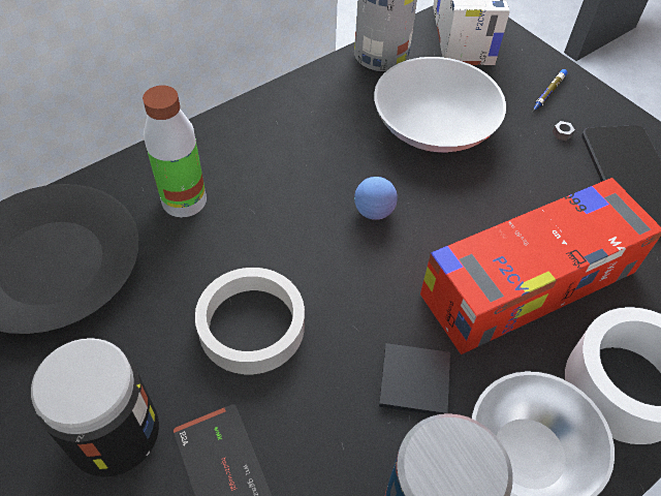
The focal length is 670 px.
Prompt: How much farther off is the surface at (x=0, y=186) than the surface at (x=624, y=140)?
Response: 283 mm

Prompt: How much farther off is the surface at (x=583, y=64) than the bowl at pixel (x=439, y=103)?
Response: 1260 mm

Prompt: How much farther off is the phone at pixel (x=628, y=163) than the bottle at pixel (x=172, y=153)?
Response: 123 mm

